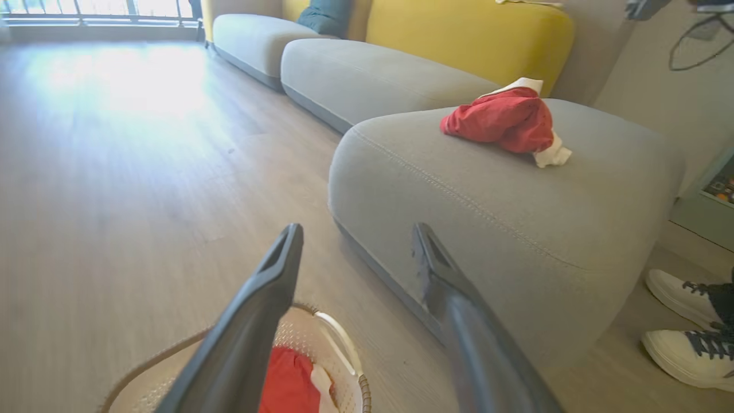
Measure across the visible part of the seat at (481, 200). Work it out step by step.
Actual size ~ 56.4 cm
Edge pixels: (340, 142), (643, 268)
Size in the image = sqrt((643 - 340)**2 + (268 - 142)**2) = 328 px
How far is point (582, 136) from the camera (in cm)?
64.6
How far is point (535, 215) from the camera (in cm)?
38.9
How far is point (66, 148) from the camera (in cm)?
99.0
